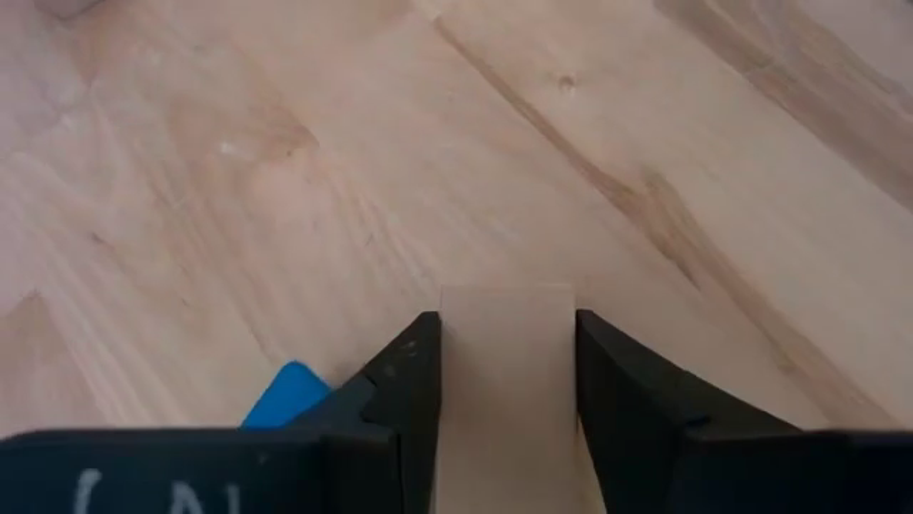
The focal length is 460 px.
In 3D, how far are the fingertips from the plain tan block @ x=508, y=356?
0.4 centimetres
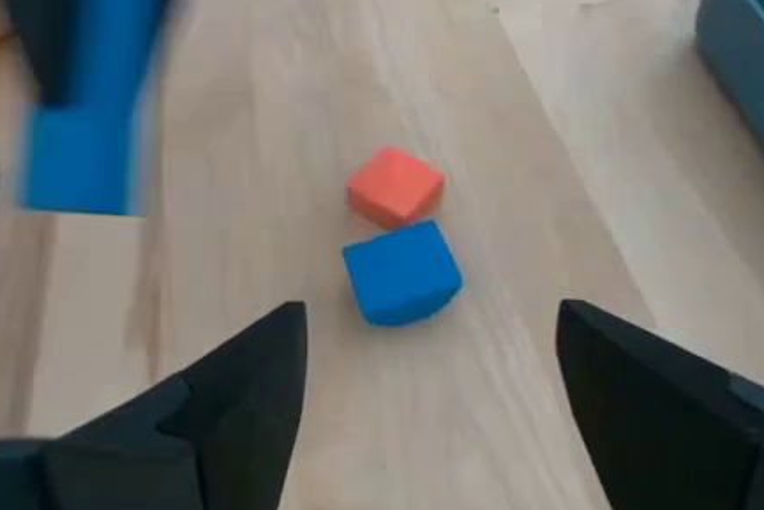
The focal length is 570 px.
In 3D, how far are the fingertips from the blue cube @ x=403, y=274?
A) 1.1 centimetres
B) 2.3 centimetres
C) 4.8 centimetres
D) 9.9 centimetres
D
